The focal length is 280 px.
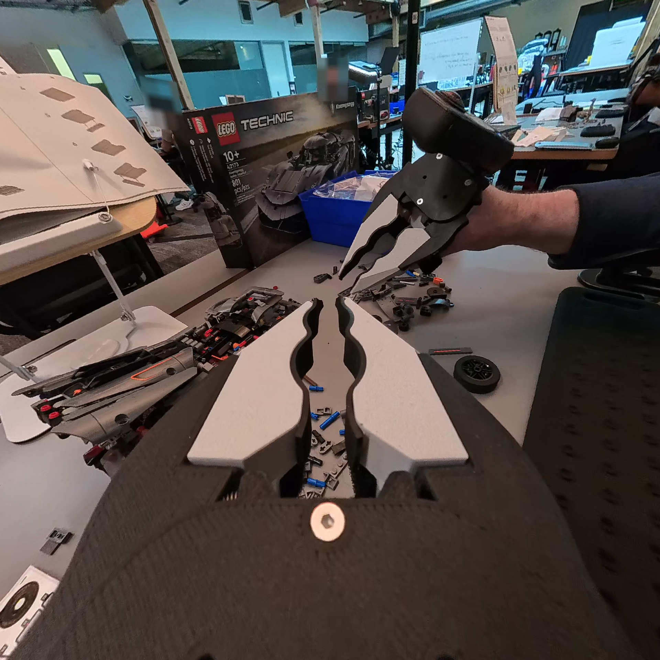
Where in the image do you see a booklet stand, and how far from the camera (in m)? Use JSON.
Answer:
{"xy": [71, 143], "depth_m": 0.346}

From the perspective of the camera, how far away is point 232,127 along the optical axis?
444 mm

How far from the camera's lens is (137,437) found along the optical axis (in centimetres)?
25.9

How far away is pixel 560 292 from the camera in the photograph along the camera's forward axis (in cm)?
39.0

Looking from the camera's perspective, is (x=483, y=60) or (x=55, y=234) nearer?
(x=55, y=234)

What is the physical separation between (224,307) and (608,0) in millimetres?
7923

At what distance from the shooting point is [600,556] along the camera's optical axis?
6.54 inches

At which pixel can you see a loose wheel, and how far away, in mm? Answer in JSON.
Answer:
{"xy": [476, 373], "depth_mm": 289}

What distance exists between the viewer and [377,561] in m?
0.045

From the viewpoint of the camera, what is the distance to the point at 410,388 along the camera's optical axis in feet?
0.266

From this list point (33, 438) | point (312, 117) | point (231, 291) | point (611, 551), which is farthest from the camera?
point (312, 117)

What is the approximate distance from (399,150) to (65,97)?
443.5 cm

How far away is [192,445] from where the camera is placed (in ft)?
0.217

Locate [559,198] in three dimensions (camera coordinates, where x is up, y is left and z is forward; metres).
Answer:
(0.133, -0.232, 0.280)

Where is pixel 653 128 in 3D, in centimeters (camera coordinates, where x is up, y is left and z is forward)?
(94.4, -151.8, 129.7)

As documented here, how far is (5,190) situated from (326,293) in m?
0.383

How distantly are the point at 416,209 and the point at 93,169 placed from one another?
399mm

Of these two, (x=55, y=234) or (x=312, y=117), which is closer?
(x=55, y=234)

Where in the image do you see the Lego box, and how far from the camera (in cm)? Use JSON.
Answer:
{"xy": [267, 171], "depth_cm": 51.7}

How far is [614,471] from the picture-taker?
7.82 inches
